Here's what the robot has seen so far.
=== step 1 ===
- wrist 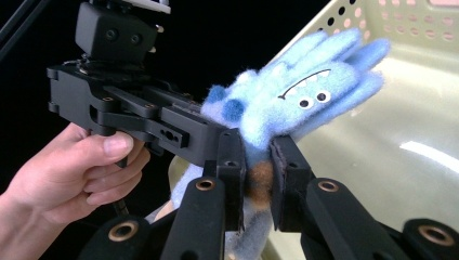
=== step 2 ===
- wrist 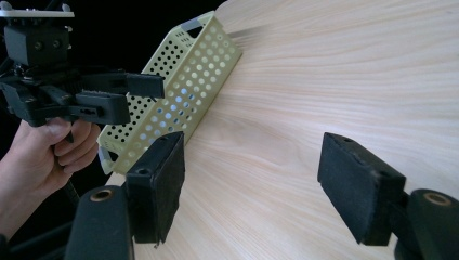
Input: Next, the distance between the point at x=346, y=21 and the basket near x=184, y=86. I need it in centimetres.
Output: Looks like 23.0 centimeters.
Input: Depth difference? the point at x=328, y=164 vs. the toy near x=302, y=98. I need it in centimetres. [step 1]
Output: The gap is 14.9 centimeters.
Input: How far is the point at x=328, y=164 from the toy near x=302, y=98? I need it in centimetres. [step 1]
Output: Roughly 17.3 centimeters in a straight line.
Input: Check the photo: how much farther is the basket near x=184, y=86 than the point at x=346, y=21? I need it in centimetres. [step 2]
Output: Something like 9.5 centimeters.
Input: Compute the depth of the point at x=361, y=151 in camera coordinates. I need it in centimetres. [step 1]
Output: 22.5 centimeters, roughly.
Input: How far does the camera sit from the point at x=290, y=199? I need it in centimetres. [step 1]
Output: About 7.3 centimeters.
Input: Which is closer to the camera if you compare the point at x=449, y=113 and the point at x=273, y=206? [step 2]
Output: The nearer one is the point at x=449, y=113.
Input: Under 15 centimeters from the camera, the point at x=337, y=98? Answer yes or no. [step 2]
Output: no
